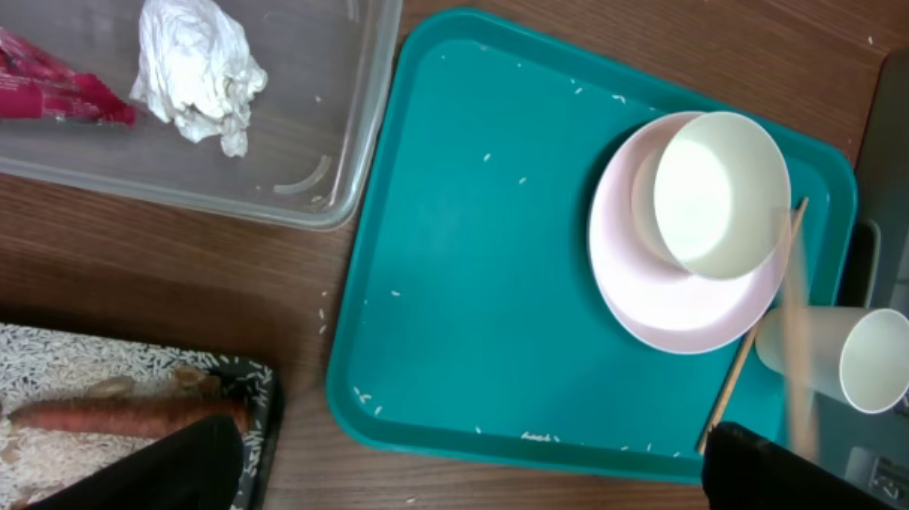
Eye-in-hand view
Q: Keeping the white tissue at (199, 81) visible while masking the red wrapper at (44, 90), from which side of the image should a card slide in: left or right?
A: left
Q: Sweeping the white tissue at (199, 81) away from the cup at (863, 343) means moving it which way in the image, left or right?
A: left
Q: Which piece, right or left, would the cup at (863, 343) land in if the picture were sliced top to bottom at a point between the cup at (863, 343) and the red wrapper at (44, 90)?
A: right
Q: If I tell someone to run a cable straight from the camera to one object, which needs more cable, the cup at (863, 343) or the red wrapper at (44, 90)?
A: the cup
Q: If you slide a sheet of paper up over the printed photo from its bottom edge, which of the white tissue at (199, 81) or the cup at (863, 343) gets hidden first?
A: the cup
